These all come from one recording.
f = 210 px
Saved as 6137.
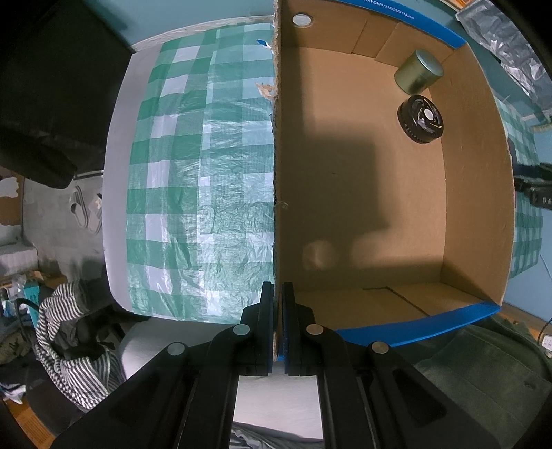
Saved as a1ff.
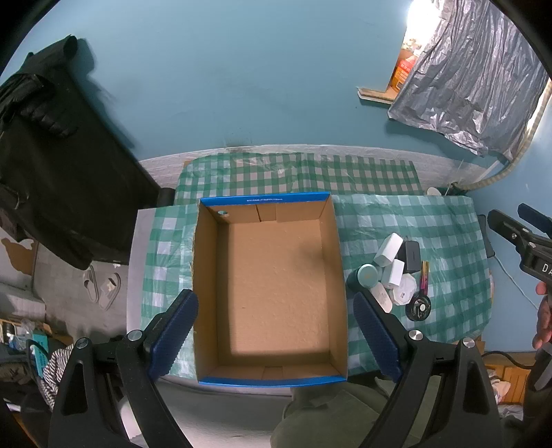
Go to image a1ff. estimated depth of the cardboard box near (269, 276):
15.8 inches
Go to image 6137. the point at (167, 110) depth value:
7.7 inches
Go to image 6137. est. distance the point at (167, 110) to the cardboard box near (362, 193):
9.4 inches
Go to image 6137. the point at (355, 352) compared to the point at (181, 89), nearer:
the point at (355, 352)
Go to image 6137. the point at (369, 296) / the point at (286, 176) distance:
5.6 inches
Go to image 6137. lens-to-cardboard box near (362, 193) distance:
7.9 inches
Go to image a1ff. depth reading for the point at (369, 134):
30.0 inches
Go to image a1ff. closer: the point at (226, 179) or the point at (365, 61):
the point at (365, 61)
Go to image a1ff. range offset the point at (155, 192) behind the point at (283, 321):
26.6 inches
